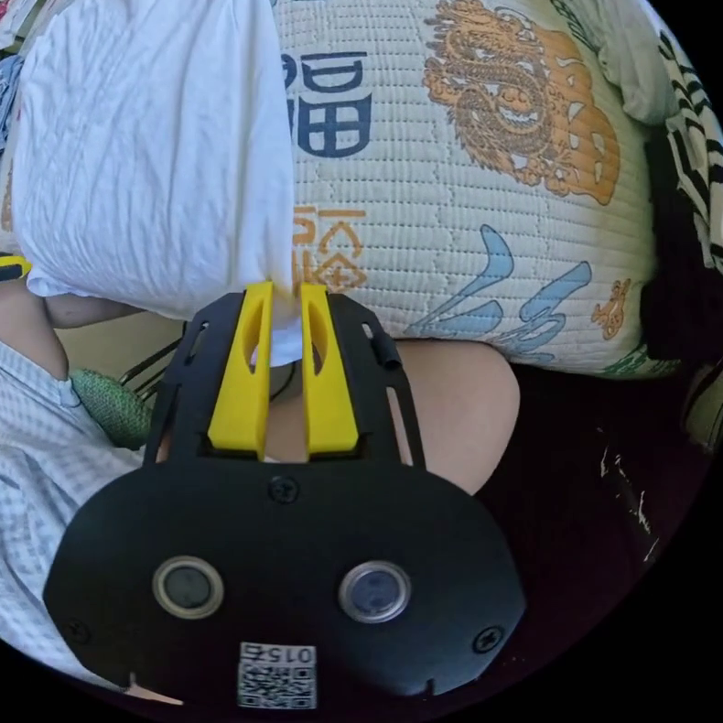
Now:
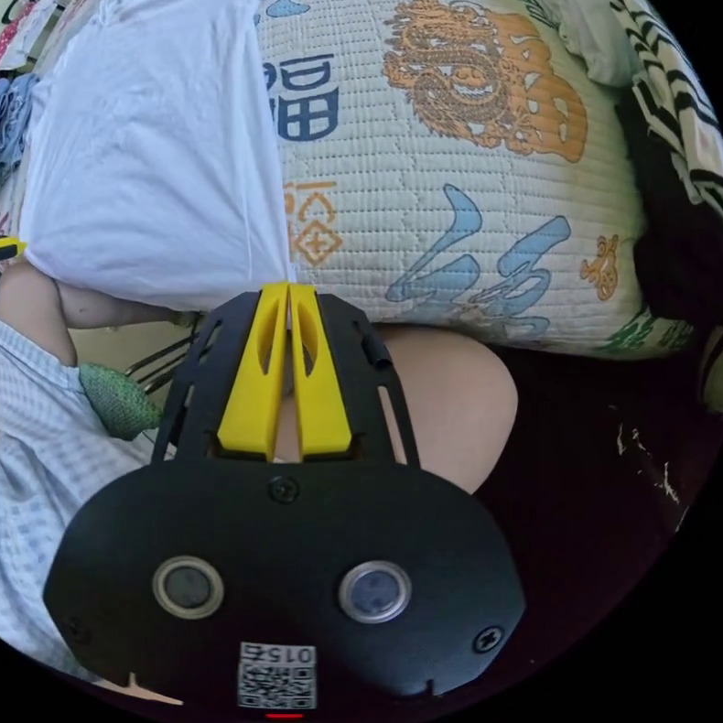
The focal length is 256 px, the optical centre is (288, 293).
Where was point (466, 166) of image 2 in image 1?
[505, 205]
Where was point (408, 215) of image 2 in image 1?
[441, 256]
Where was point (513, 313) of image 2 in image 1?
[524, 350]
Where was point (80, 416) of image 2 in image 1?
[81, 430]
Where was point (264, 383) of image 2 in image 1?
moved
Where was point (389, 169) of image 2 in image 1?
[425, 202]
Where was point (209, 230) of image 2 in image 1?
[213, 249]
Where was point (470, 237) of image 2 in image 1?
[500, 283]
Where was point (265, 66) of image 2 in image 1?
[283, 58]
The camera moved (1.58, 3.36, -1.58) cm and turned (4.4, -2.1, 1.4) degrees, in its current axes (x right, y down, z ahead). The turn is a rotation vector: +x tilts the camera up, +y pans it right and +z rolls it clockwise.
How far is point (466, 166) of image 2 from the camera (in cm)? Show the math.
In image 1: (505, 205)
Lens distortion: too large to triangulate
Depth by eye ≈ 12.3 cm
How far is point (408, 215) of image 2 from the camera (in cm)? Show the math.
In image 1: (441, 256)
Lens distortion: too large to triangulate
Depth by eye ≈ 13.9 cm
